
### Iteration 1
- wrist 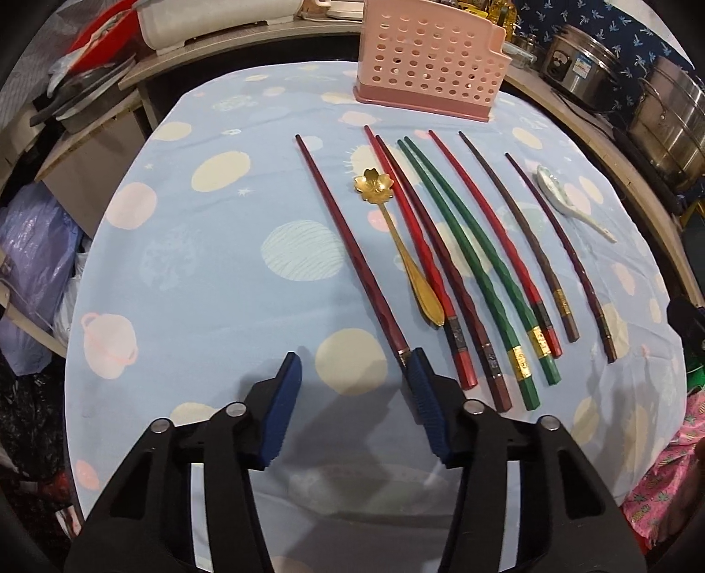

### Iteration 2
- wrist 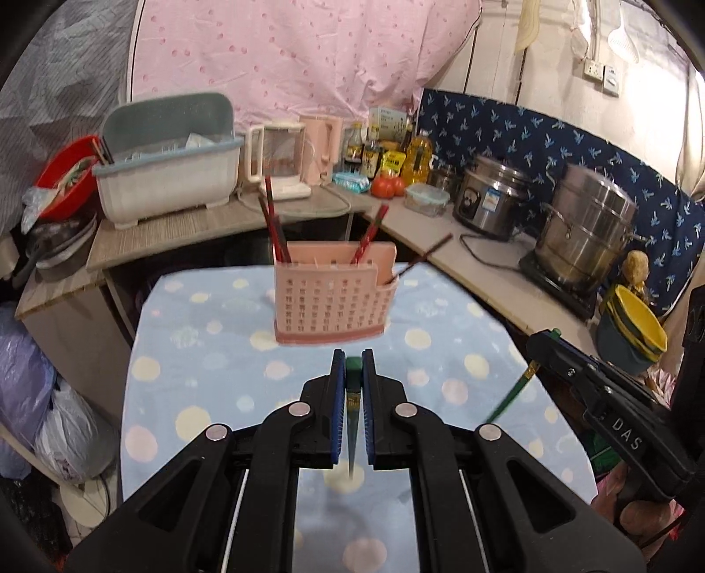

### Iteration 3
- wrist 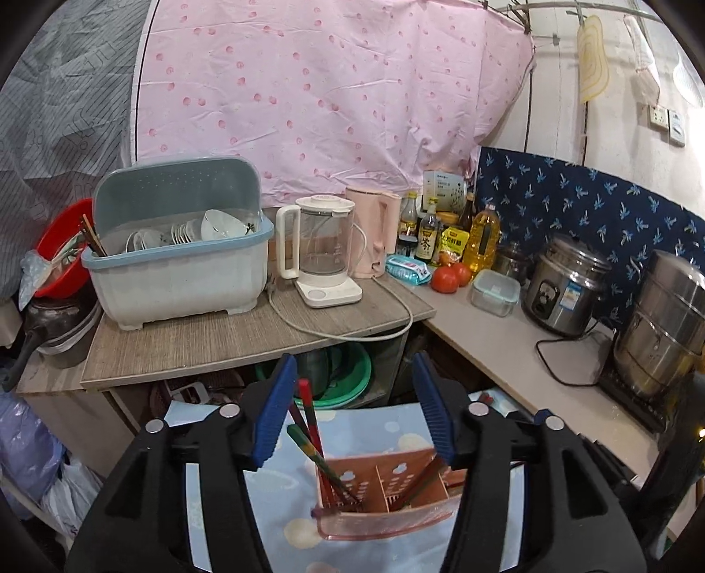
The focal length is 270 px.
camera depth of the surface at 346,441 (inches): 14.8
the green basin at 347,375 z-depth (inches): 31.4
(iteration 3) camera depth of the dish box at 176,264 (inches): 15.6
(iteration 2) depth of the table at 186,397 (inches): 11.6
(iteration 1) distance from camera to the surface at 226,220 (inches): 6.4
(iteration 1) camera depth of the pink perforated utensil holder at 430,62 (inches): 8.5
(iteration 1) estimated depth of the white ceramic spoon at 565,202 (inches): 8.4
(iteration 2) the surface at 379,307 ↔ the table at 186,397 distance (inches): 12.6
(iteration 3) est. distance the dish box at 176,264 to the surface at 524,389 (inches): 27.8
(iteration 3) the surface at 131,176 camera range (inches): 15.3
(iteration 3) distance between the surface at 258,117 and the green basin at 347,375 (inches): 30.6
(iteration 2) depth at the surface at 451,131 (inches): 42.5
